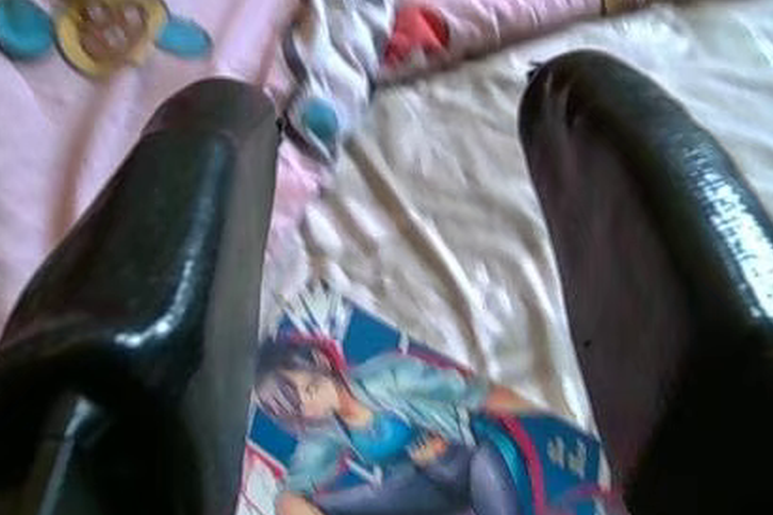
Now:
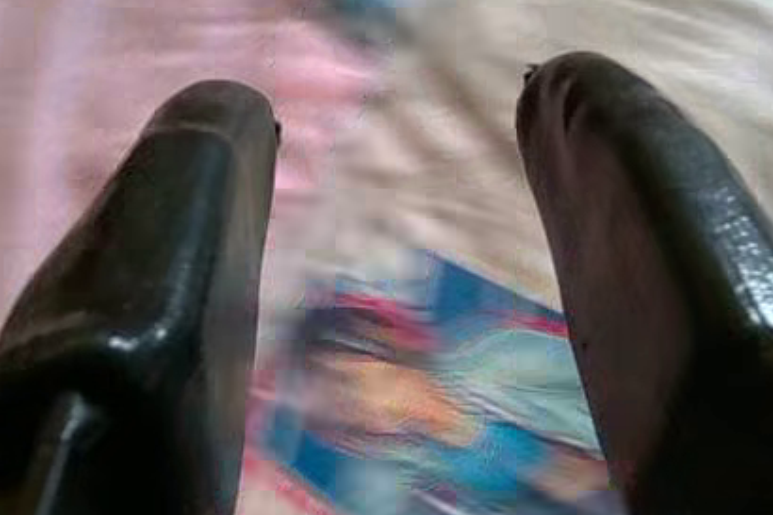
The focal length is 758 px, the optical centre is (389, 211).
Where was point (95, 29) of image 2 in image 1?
[124, 133]
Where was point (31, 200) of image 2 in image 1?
hidden
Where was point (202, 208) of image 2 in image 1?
on the gripper
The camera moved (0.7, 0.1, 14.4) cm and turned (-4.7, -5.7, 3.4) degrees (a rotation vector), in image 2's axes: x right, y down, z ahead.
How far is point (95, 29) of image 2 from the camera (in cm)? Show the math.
Same point in image 1: (124, 133)
Lens distortion: small
Without the rotation = (124, 133) rotated by (4.7, 5.7, -3.4) degrees = (198, 86)
Shift in x = 198 - 95 = 103 px
Pixels from centre = 198 - 389 = -191 px
Depth = (focal length * move right - pixels from centre * move ahead) / shift = (758 * 0.7 - (-191) * 14.4) / 103 = (530.6 - (-2750.4)) / 103 = 3281 / 103 = 31.9 cm
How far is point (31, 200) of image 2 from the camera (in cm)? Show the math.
Same point in image 1: hidden, so can't triangulate
Depth ~ 28.8 cm
